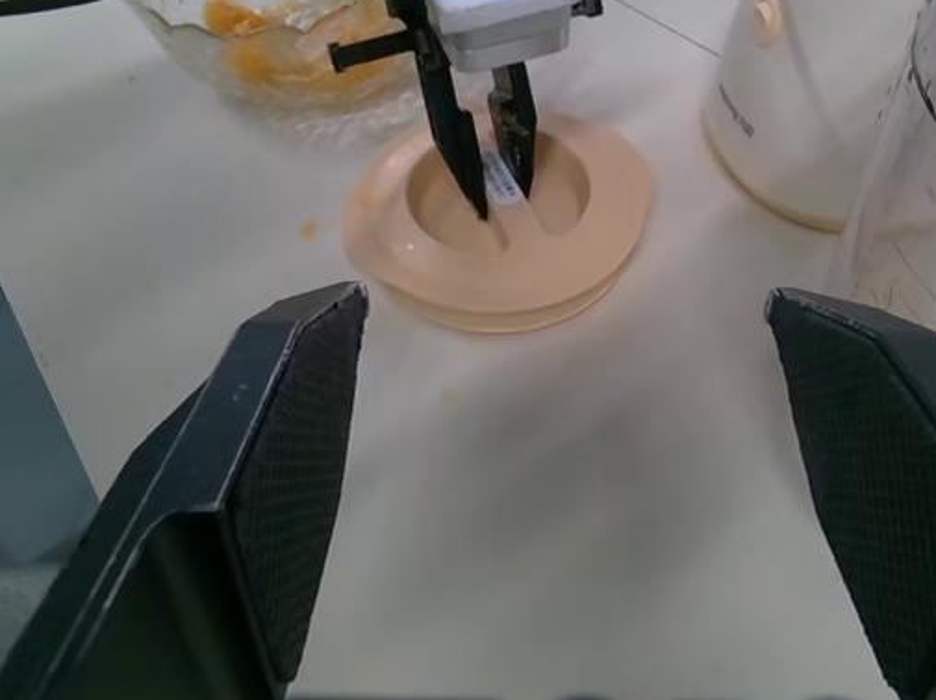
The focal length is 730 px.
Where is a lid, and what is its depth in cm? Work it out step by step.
Location: (497, 234)
Edge pixels: (346, 247), (649, 208)
Size in pixels = √((649 - 346)² + (247 - 208)²) = 305 px
Real size ≈ 13.5 cm
Distance from the camera = focal length · real size / size in pixels = 730 · 13.5 / 305 = 32.3 cm
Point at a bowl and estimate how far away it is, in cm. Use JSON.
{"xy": [264, 2], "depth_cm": 44.7}
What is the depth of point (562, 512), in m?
0.250
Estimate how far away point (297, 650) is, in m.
0.073
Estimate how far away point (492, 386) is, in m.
0.284
